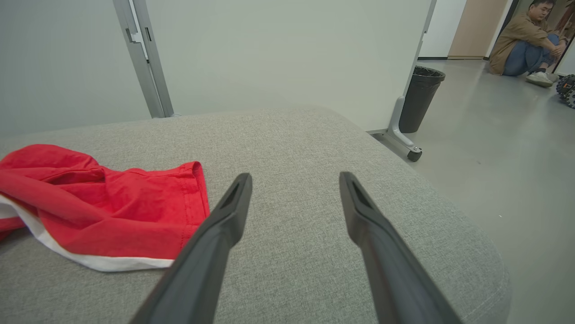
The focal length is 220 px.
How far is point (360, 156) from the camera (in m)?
0.335
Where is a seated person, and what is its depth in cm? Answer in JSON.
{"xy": [524, 41], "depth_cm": 217.2}
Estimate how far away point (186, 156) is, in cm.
30.5
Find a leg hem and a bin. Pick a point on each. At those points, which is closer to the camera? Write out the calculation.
Leg hem: pixel (193, 197), depth ≈ 23.9 cm
Bin: pixel (419, 96), depth ≈ 108.6 cm
Depths: 23.9 < 108.6
Closer: leg hem
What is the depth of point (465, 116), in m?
1.491
